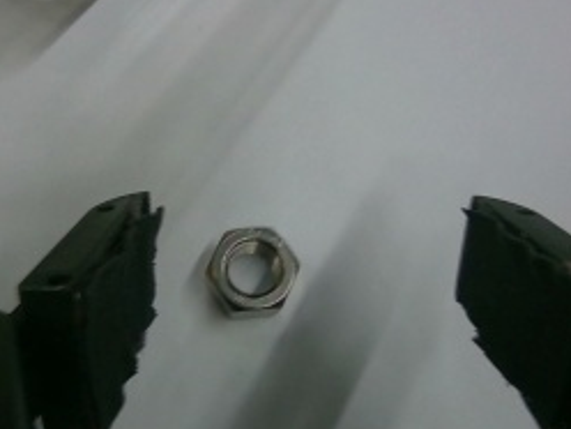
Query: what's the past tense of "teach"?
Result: taught
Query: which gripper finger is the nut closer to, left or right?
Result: the left one
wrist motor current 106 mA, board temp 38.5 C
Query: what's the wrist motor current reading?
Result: 106 mA
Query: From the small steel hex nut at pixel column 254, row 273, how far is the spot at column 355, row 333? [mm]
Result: 31
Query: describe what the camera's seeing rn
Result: A metal hex nut lies on a plain whitish surface, with two dark gripper fingers at the left and right edges.
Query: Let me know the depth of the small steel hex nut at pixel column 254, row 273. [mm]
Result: 134
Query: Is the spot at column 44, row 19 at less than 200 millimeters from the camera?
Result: yes
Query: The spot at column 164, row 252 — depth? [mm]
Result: 133
